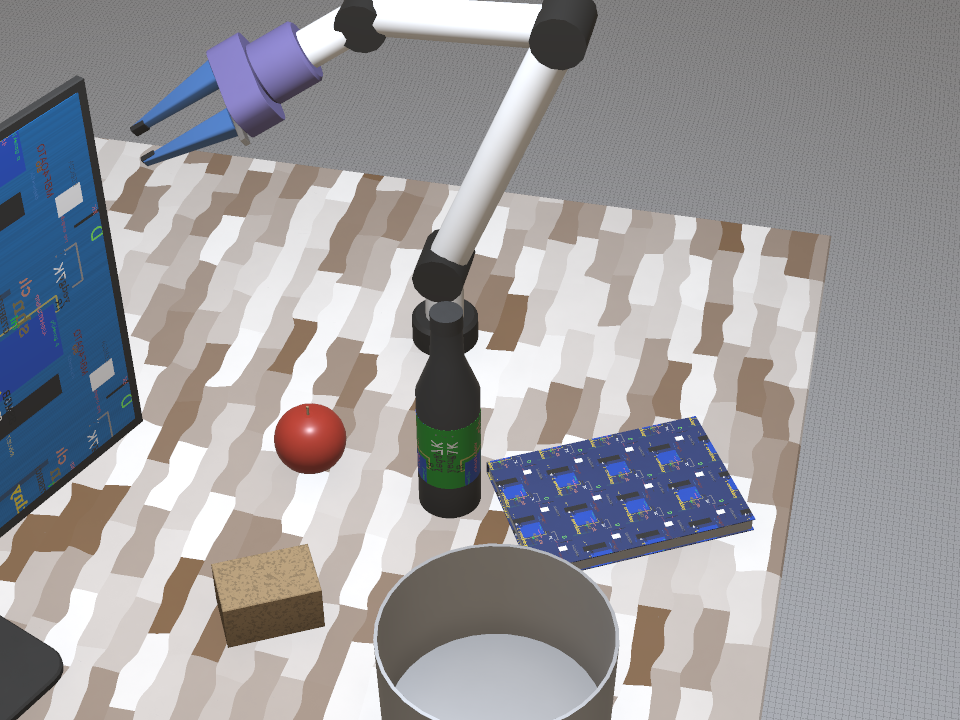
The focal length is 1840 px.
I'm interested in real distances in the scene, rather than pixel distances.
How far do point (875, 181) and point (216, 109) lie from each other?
127.1 centimetres

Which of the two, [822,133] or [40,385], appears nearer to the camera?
[40,385]

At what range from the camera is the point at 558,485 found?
1762 millimetres

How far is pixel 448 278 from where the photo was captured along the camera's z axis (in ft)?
6.081

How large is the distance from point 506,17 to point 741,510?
1.672ft

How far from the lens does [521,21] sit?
65.86 inches

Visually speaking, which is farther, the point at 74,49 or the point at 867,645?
the point at 74,49

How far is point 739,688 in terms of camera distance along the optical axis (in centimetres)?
159.7

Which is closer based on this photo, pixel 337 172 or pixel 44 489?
pixel 44 489

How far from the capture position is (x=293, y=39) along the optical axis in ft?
5.918

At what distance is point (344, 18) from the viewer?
1.796 m

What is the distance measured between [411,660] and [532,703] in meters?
0.113

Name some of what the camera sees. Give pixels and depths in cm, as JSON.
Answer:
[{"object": "bottle", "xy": [448, 420], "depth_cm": 166.6}]

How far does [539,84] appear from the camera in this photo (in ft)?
5.539

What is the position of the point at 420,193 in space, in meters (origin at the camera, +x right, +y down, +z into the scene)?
(-0.069, -0.194, 2.142)

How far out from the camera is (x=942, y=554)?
2.706 metres

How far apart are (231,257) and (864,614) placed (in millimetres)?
1109

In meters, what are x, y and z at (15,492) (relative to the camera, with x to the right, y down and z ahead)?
(-0.399, 0.114, 1.582)
